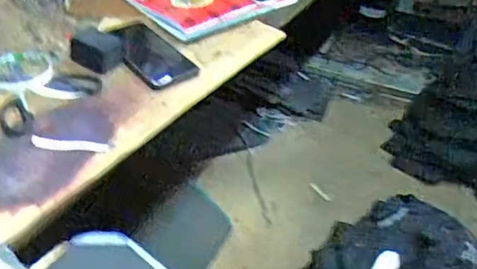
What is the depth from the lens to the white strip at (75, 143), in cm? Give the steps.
Opposite edges: (31, 141), (109, 149)
Actual size parallel to the image plane ≈ 9.2 cm
Apparent size = √((109 - 31)² + (149 - 141)²) = 78 px
Focal length ≈ 550 px
Distance = focal length × actual size / apparent size = 550 × 9.2 / 78 = 64.9 cm
